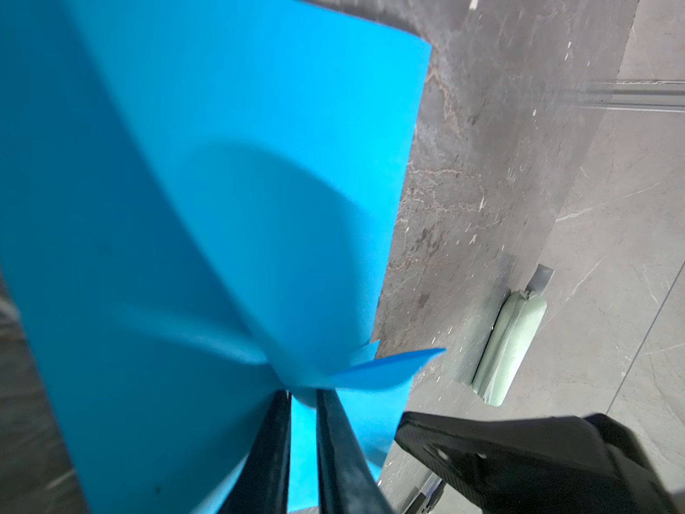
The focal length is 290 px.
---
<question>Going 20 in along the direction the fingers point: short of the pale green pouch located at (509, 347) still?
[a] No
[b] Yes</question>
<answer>[a]</answer>
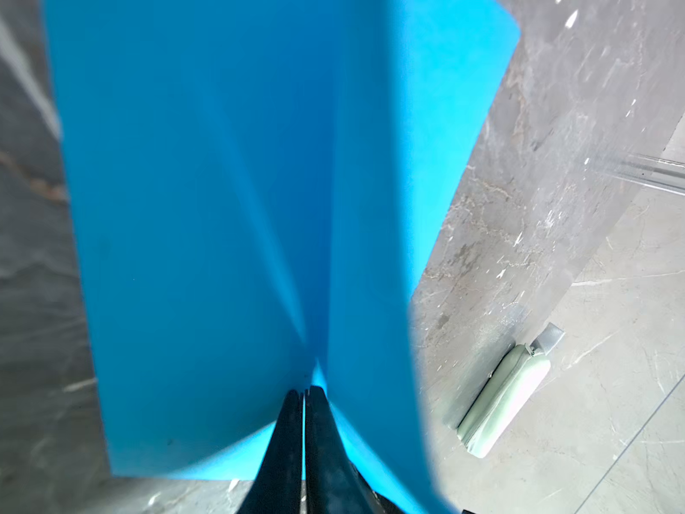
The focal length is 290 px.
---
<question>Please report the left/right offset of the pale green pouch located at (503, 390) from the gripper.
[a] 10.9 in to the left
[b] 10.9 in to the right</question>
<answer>[b]</answer>
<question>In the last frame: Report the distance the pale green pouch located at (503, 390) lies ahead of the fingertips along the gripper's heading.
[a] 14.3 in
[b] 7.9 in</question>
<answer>[b]</answer>
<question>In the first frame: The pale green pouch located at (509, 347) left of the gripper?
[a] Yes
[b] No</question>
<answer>[b]</answer>
